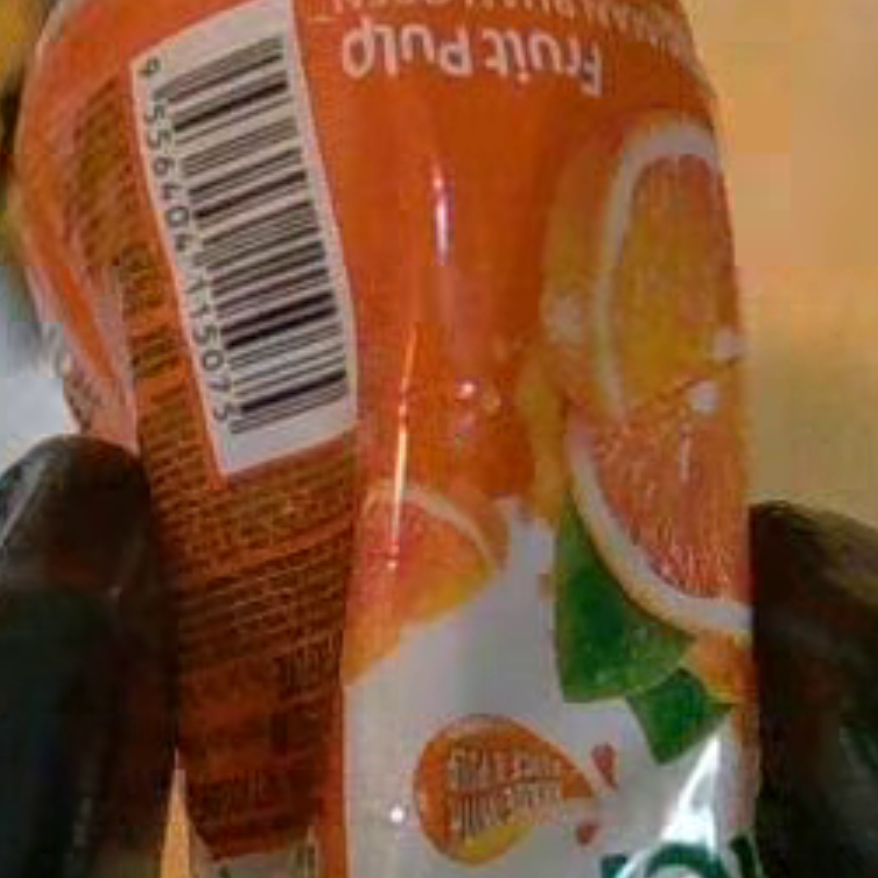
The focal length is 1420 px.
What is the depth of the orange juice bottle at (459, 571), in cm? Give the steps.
Real size ≈ 3.6 cm
Edges: (172, 603), (742, 540)
Size in pixels = √((742 − 172)² + (603 − 540)²) = 573 px
Distance = focal length × real size / size in pixels = 1420 × 3.6 / 573 = 8.9 cm
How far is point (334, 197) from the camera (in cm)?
8.7
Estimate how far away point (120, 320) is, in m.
0.098
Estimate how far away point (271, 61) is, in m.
0.090
